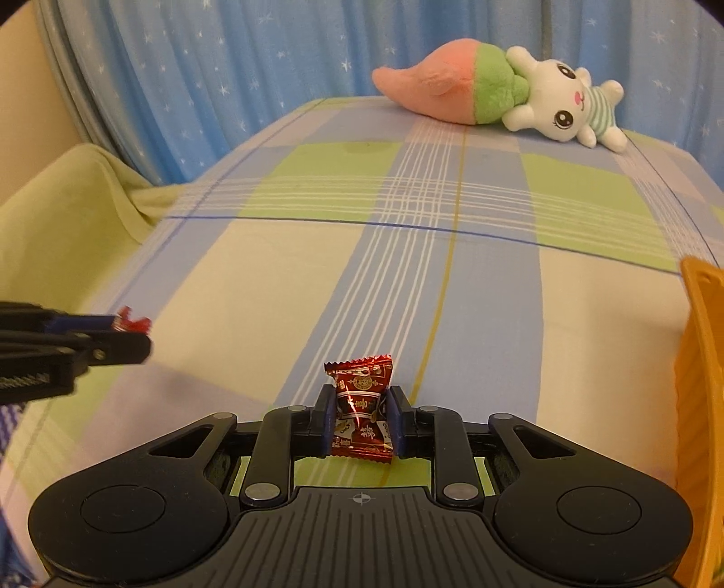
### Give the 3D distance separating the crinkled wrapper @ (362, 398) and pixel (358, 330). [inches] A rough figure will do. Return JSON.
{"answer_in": 3}

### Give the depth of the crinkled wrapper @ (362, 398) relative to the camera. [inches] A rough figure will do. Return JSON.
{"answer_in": 5}

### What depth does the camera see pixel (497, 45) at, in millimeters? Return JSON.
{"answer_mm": 418}

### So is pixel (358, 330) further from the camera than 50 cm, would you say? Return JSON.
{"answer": false}

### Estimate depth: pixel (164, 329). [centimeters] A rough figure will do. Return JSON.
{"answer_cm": 25}

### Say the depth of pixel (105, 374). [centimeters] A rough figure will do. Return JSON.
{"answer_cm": 23}

